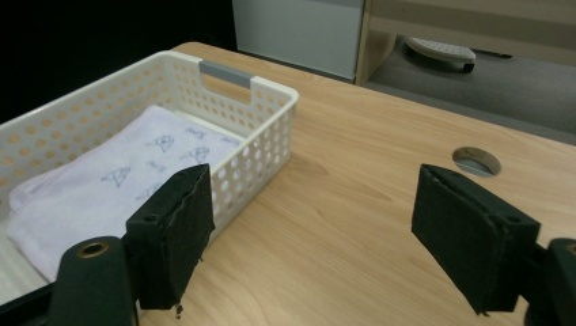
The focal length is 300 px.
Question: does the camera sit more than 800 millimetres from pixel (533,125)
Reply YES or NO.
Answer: YES.

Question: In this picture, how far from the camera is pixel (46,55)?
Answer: 856 millimetres.

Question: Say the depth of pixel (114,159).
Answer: 302 millimetres.

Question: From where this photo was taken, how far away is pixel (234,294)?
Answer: 233 millimetres.

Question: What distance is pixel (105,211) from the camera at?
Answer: 260 millimetres.

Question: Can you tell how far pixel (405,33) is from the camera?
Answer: 1253 millimetres.

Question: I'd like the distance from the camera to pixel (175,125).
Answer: 339 millimetres.

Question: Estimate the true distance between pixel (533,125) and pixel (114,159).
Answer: 1585 millimetres.

